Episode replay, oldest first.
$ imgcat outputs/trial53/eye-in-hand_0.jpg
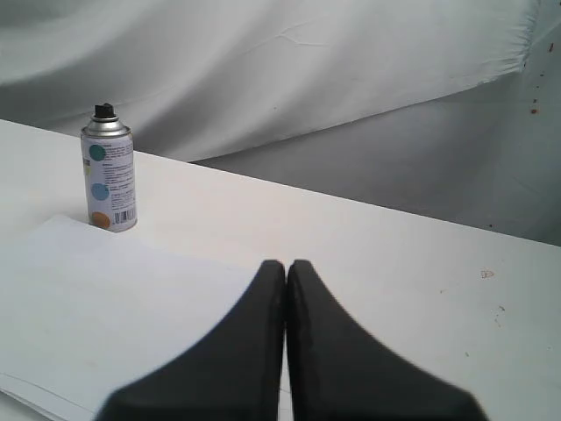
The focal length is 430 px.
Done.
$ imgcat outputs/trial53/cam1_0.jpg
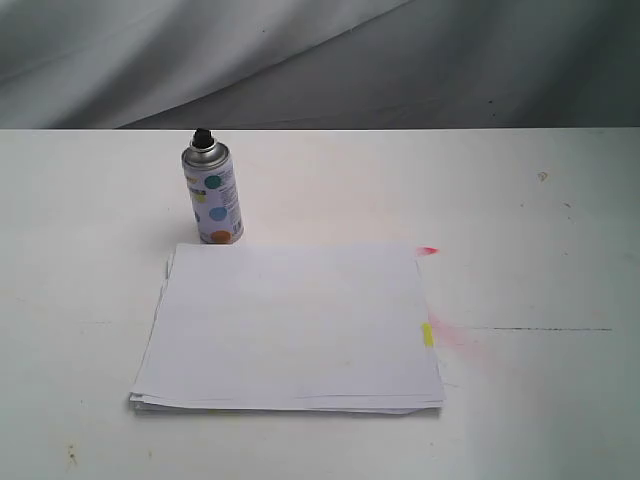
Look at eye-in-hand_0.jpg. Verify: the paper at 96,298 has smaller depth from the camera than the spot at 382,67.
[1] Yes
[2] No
[1] Yes
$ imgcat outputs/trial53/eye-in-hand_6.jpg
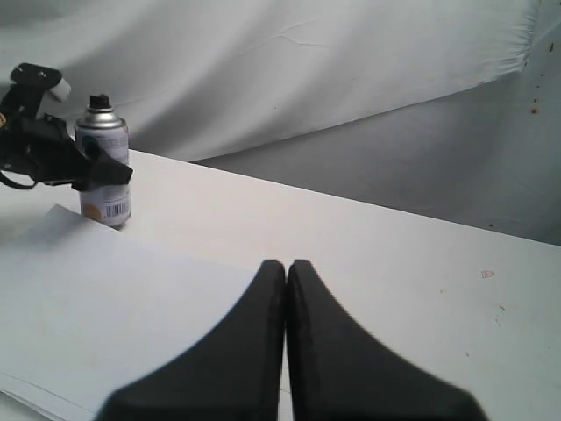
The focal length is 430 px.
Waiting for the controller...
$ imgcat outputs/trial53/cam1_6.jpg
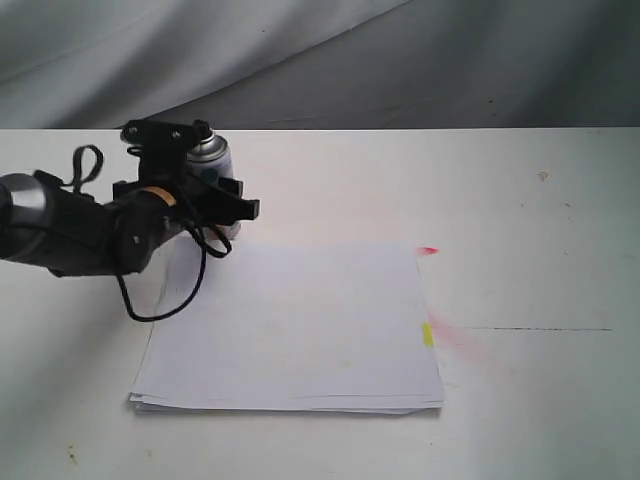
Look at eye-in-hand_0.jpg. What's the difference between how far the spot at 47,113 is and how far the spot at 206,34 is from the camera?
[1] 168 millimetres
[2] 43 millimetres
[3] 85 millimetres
[1] 168 millimetres
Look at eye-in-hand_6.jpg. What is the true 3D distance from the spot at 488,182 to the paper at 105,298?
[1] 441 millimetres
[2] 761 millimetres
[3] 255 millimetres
[2] 761 millimetres
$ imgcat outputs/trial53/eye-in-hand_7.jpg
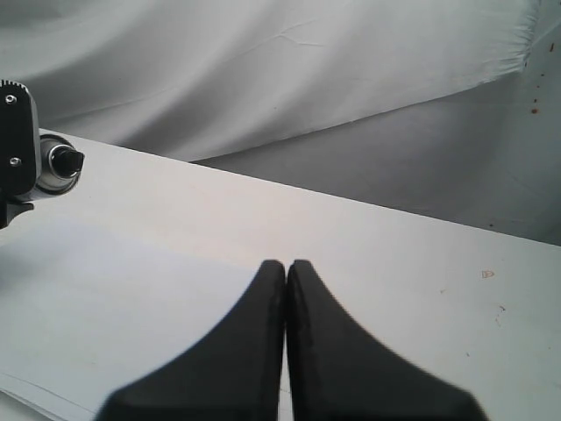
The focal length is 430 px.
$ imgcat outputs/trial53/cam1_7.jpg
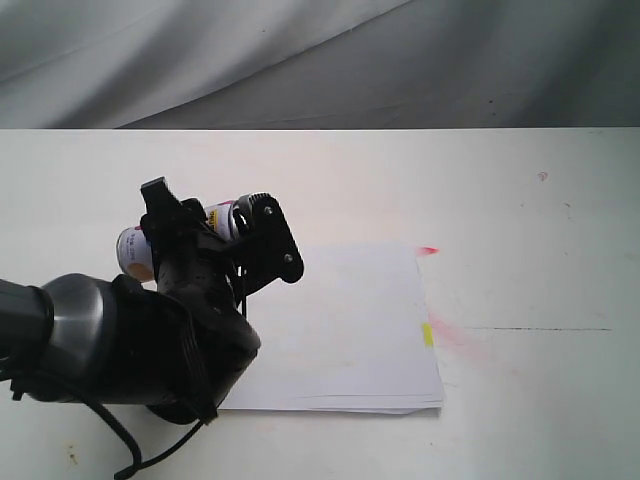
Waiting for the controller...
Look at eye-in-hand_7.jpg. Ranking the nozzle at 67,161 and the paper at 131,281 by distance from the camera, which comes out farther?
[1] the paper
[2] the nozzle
[1] the paper
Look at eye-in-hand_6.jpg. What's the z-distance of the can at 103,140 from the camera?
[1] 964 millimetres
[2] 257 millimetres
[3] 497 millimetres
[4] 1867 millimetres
[3] 497 millimetres
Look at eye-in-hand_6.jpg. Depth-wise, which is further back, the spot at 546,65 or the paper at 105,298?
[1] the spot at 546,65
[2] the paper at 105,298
[1] the spot at 546,65
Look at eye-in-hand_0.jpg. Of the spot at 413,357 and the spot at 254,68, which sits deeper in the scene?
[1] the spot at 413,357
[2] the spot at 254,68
[2] the spot at 254,68
